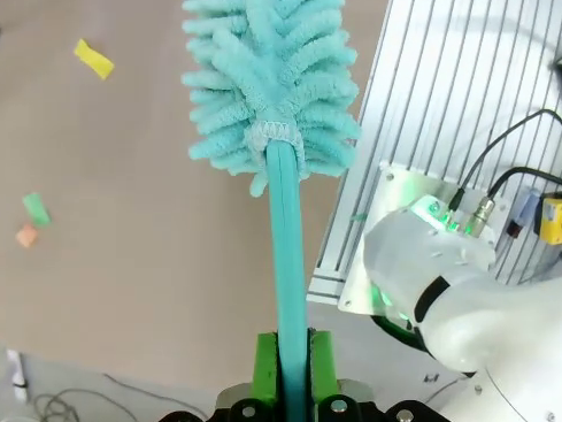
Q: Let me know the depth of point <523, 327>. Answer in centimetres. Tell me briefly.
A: The depth is 29.9 cm.
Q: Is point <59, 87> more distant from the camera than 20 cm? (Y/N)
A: Y
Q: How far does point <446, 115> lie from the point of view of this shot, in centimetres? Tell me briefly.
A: About 56.4 cm.
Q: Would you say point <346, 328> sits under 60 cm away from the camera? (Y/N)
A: N
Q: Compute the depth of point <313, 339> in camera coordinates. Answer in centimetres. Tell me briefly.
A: Somewhere near 13.1 cm.
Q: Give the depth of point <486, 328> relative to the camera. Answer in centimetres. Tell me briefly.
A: Roughly 35.2 cm.
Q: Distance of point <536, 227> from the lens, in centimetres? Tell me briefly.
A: 62.6 cm.
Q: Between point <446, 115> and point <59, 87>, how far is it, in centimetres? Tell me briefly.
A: Just about 50.2 cm.
